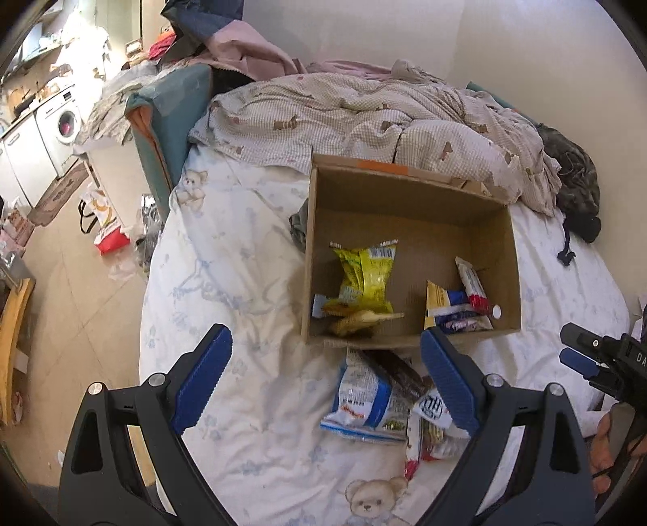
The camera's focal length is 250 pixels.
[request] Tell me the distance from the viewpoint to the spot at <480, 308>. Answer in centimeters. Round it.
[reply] 29 cm.
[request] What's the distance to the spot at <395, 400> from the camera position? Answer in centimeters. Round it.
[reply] 23 cm.
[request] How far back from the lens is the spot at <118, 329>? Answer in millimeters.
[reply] 660 mm.
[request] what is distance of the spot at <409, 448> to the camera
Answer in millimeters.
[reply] 199 mm.
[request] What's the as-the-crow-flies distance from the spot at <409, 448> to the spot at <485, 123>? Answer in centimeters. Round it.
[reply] 78 cm.
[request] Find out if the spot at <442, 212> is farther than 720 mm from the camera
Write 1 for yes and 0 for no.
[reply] 0
